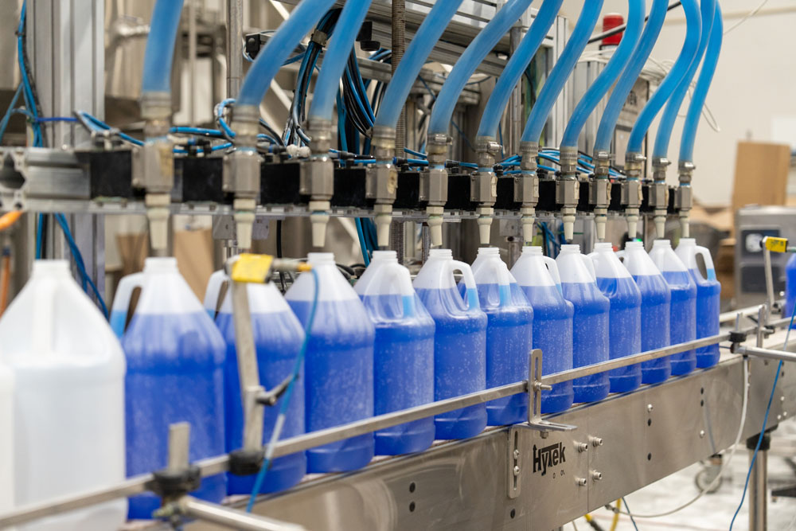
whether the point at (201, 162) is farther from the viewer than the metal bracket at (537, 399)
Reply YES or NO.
NO.

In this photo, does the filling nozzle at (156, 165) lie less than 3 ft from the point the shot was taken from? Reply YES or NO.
NO.

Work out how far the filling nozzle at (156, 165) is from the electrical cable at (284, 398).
1.0 ft.

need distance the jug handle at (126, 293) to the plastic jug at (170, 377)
0.4 ft.

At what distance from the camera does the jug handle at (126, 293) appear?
4.9 ft.

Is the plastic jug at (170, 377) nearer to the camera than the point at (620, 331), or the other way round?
The plastic jug at (170, 377).

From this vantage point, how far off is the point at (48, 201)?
4.9 ft.

